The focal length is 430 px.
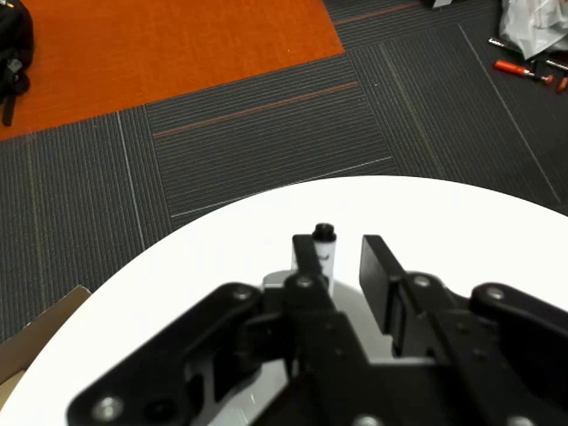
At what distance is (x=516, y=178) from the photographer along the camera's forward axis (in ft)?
3.67

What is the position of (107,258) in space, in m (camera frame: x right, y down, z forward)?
(-0.422, 0.108, 1.012)

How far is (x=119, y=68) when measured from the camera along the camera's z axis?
120.8cm

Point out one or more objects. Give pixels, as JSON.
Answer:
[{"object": "pen", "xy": [325, 257]}]

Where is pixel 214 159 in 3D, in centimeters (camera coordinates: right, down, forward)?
(-18.1, -13.9, 111.5)

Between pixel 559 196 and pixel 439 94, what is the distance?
38.8 cm

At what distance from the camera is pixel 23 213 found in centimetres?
104.1

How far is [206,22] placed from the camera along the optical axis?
1.27m

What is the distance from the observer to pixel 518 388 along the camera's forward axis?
0.08 metres

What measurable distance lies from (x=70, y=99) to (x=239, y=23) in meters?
0.53

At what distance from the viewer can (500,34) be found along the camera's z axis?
1261 mm

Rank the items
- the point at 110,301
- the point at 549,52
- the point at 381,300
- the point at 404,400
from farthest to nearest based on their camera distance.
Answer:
the point at 549,52 → the point at 110,301 → the point at 381,300 → the point at 404,400

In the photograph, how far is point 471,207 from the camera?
34.9 centimetres

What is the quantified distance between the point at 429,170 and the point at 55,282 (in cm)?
94.9

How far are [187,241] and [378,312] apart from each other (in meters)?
0.21

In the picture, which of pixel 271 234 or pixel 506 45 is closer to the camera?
pixel 271 234

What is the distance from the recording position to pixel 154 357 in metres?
0.09

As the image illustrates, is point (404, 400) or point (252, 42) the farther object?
point (252, 42)
